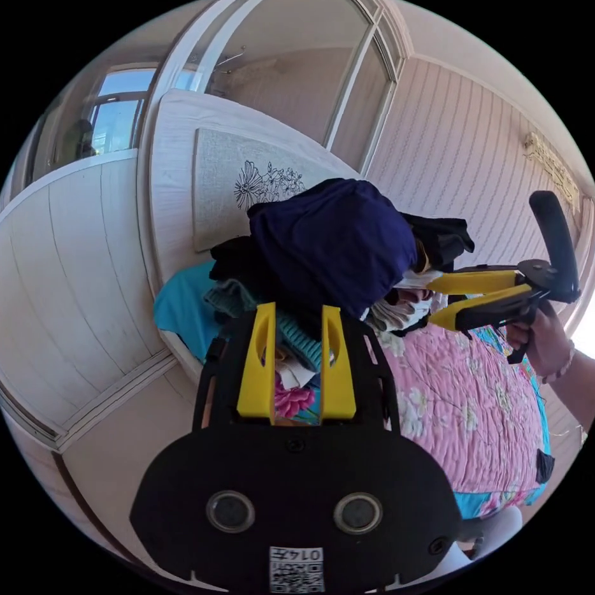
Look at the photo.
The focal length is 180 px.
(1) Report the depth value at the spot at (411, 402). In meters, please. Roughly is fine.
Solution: 0.39
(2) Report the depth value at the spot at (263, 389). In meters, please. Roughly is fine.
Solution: 0.07
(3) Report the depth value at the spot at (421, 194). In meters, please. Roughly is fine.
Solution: 1.56
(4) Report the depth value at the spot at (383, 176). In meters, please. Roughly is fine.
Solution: 1.70
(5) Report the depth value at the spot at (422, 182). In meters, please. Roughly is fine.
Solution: 1.49
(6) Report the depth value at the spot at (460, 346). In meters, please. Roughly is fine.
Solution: 0.67
